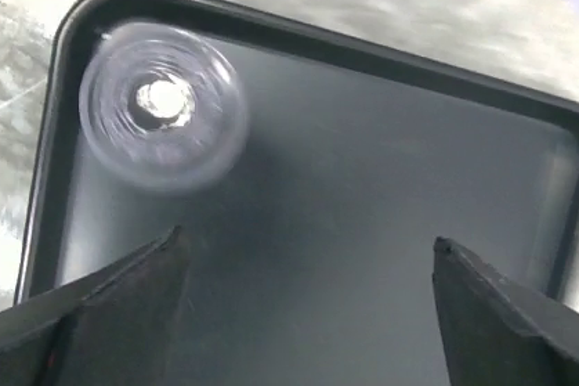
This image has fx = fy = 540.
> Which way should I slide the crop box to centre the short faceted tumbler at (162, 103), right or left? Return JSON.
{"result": "left"}
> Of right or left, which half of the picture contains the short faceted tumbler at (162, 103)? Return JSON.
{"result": "left"}
